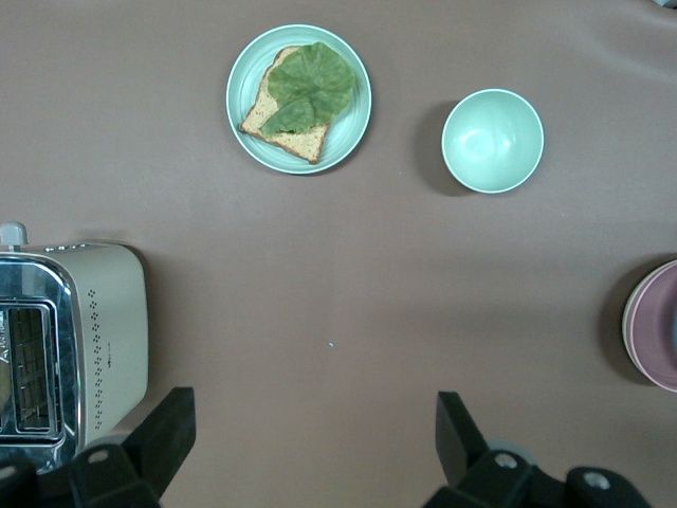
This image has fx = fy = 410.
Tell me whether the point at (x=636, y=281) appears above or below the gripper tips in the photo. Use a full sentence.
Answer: The point at (x=636, y=281) appears above the gripper tips in the photo.
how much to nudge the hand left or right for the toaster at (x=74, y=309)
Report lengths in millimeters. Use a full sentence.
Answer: Measured sideways from the fingers, the position of the toaster at (x=74, y=309) is 276 mm left.
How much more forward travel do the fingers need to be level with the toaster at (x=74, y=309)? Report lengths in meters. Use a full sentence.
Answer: The axial distance from the jaws to the toaster at (x=74, y=309) is 0.269 m.
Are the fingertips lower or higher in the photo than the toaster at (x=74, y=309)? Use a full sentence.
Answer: In the photo, the fingertips appear lower than the toaster at (x=74, y=309).
